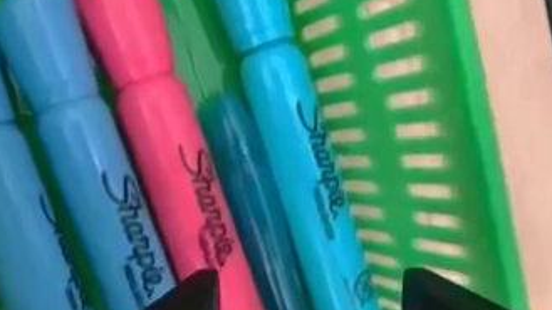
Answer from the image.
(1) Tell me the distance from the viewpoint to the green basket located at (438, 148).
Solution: 116 millimeters
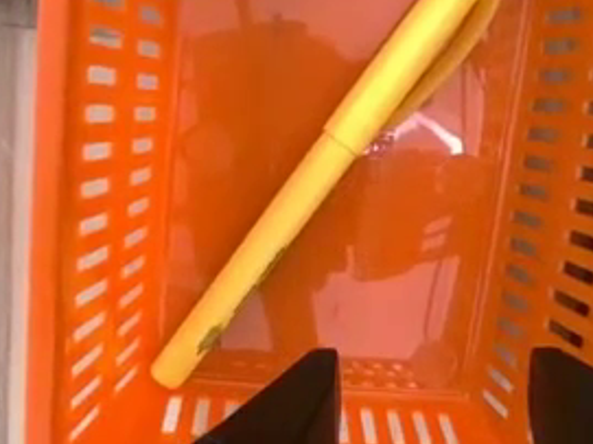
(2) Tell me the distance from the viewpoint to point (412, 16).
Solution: 162 millimeters
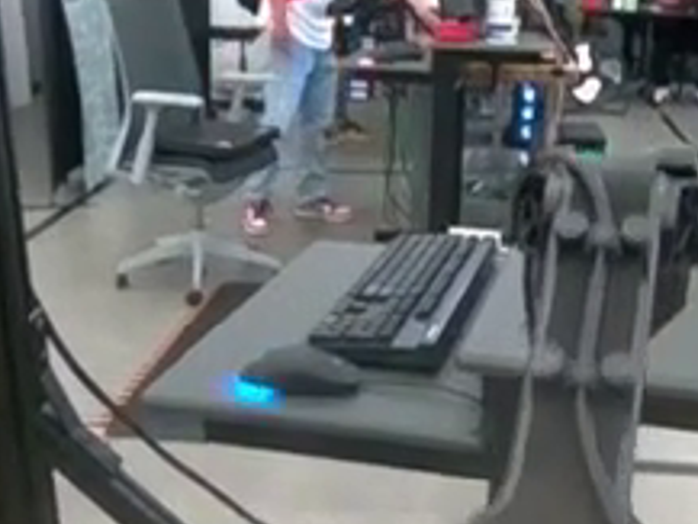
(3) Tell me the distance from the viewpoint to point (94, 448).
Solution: 635 millimeters
